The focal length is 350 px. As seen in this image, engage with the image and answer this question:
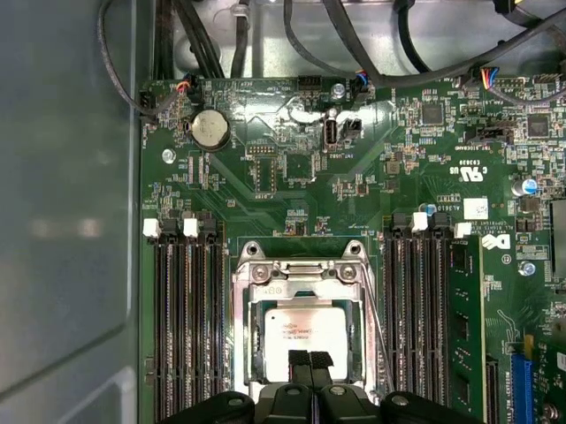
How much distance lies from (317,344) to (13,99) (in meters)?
0.161

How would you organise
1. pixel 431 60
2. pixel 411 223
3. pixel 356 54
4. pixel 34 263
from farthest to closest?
pixel 431 60
pixel 411 223
pixel 356 54
pixel 34 263

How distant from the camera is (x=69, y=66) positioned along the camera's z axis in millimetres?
137

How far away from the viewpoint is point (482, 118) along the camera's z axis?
19.2cm

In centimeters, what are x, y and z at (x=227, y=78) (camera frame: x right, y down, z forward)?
(-3.4, -8.4, 21.1)

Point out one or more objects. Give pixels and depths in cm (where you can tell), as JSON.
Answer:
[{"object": "cpu cover", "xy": [299, 273], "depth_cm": 18.5}, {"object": "lever wire", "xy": [375, 309]}, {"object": "case wall", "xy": [62, 221], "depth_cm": 13.2}]

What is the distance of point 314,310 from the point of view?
0.181 m

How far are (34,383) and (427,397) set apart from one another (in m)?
0.178

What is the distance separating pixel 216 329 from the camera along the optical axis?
0.616 feet

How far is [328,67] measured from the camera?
0.642ft

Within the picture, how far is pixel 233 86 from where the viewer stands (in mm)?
196

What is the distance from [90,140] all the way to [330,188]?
0.389ft

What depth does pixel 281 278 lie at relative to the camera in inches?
7.27

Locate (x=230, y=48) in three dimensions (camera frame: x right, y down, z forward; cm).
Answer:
(-3.2, -10.4, 21.4)

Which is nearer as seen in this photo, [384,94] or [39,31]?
[39,31]

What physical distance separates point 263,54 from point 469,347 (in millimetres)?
194

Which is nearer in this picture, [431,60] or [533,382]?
[533,382]

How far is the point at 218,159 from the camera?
0.194 m
